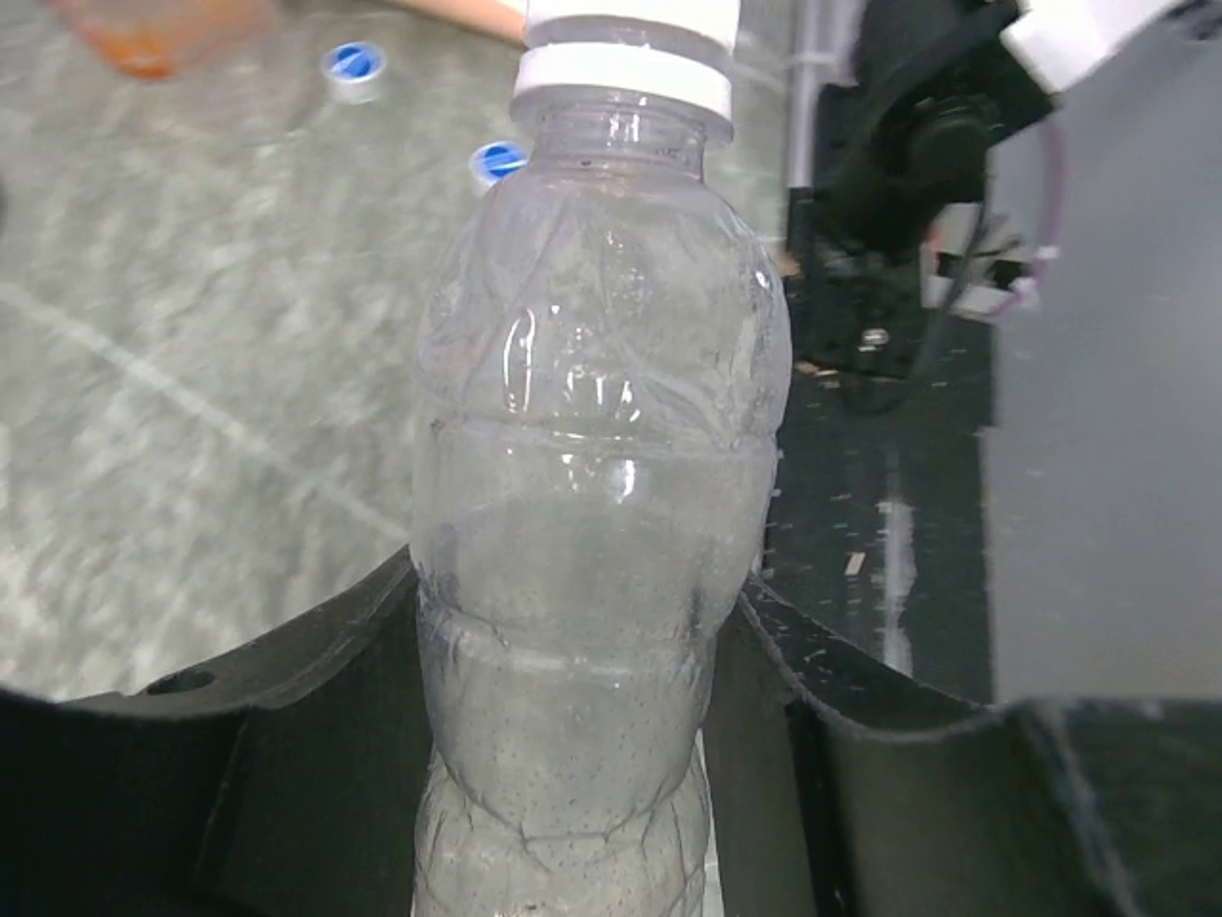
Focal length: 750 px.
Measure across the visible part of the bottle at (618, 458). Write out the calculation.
Actual size ≈ 4.8 cm
Endpoints: (416, 454), (773, 462)
Size in the image = √((773 - 416)² + (462 - 454)²) = 357 px
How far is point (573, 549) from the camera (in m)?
0.087
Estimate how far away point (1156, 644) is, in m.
0.374
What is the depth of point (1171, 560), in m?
0.391
